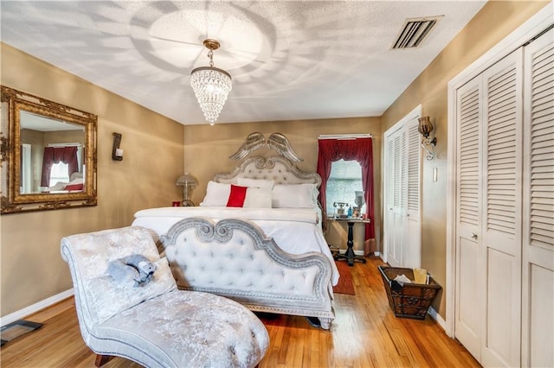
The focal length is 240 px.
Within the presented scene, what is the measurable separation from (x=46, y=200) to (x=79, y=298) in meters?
1.49

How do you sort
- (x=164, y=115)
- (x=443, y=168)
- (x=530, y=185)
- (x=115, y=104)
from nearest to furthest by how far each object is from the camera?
(x=530, y=185) < (x=443, y=168) < (x=115, y=104) < (x=164, y=115)

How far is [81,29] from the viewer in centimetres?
189

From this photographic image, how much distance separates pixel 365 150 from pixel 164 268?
3522 mm

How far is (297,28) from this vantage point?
6.06 ft

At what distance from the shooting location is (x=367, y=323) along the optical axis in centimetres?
215

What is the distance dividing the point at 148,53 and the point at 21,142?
1.44m

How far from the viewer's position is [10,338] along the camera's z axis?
192cm

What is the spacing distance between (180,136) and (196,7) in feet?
11.5

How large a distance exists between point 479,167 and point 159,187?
14.0ft

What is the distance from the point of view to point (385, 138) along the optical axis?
3906 millimetres

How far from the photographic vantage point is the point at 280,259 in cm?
204

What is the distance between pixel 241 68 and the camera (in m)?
2.51

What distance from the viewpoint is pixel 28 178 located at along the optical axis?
7.47 feet

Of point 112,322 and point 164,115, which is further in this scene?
point 164,115

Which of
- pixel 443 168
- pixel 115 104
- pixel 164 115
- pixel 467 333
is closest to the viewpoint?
pixel 467 333

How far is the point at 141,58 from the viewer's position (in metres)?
2.32

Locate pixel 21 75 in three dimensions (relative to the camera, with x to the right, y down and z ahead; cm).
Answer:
(-239, -102, 223)

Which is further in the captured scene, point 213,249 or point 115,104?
point 115,104

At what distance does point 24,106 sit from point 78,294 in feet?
6.32

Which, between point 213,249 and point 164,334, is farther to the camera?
point 213,249

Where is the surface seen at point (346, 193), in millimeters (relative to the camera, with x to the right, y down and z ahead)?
(1282, 183, 4383)

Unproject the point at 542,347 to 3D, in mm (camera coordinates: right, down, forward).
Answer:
(1352, 836, 1214)
